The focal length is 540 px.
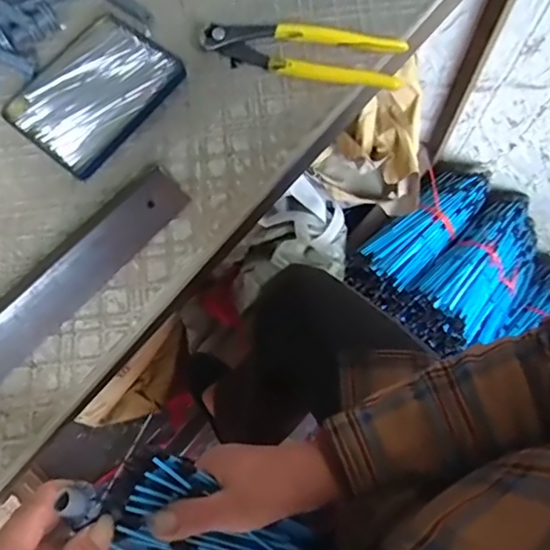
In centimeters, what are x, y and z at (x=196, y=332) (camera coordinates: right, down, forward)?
(-16.0, 11.6, 108.7)

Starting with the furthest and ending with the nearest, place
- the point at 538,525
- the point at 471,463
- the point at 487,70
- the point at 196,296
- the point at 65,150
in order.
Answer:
the point at 196,296 → the point at 487,70 → the point at 65,150 → the point at 471,463 → the point at 538,525

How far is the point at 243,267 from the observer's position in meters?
1.049

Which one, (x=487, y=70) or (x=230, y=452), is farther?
(x=487, y=70)

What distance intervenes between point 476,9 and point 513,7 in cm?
5.2

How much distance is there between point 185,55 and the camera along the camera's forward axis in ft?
1.489

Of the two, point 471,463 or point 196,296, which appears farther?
point 196,296

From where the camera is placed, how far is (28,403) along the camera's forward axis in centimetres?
37.3

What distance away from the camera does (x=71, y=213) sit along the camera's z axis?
414 mm

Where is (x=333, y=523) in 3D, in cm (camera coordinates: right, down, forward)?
(5.0, 21.6, 46.5)

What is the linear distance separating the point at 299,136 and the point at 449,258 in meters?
0.637

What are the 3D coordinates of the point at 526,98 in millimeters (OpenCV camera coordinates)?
(397, -279, 845)

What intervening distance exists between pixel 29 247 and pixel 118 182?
3.31 inches

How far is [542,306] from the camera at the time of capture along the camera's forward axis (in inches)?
40.34

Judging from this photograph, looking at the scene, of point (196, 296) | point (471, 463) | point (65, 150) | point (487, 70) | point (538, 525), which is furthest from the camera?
point (196, 296)

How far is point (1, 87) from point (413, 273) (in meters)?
0.723

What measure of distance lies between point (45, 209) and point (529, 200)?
90.3 centimetres

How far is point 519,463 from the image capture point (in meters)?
0.281

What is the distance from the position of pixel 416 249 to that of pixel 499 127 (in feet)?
0.834

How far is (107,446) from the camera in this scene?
1.097 m

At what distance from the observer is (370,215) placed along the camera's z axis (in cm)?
105.5

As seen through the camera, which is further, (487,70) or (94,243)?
(487,70)

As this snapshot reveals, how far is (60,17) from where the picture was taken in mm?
474
